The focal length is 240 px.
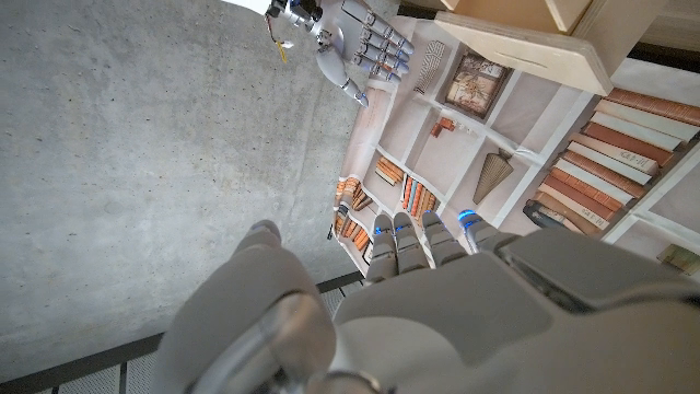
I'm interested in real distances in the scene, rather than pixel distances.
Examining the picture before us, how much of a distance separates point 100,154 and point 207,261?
0.56 meters

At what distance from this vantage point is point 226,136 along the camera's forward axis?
2.858ft

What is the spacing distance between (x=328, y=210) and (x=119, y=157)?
88.0 centimetres

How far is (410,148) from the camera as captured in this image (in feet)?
2.57

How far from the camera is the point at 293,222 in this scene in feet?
4.23

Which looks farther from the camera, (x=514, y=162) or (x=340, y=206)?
(x=340, y=206)

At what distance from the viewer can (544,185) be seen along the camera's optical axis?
514 millimetres

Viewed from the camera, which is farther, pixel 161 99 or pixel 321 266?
pixel 321 266

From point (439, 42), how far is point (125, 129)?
3.103ft

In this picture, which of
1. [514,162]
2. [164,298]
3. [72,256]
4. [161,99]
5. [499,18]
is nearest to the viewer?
[499,18]

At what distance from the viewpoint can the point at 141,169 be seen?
78.5cm

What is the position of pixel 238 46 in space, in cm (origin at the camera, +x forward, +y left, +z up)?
(74.9, 34.7, 46.2)

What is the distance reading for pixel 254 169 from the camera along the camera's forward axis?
99.8 cm

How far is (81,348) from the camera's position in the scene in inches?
39.72

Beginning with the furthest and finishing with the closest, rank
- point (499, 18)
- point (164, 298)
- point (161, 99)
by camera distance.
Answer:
1. point (164, 298)
2. point (161, 99)
3. point (499, 18)

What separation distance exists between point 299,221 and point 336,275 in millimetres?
674

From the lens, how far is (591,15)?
6.87 inches

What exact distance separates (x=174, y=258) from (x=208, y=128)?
21.78 inches

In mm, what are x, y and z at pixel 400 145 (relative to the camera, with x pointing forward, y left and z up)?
(816, -167, 199)

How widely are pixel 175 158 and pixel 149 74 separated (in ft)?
0.78

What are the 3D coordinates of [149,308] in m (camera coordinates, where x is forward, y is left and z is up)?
(1.095, 0.912, -0.410)

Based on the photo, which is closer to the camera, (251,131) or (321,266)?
(251,131)

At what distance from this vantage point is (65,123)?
0.64 meters
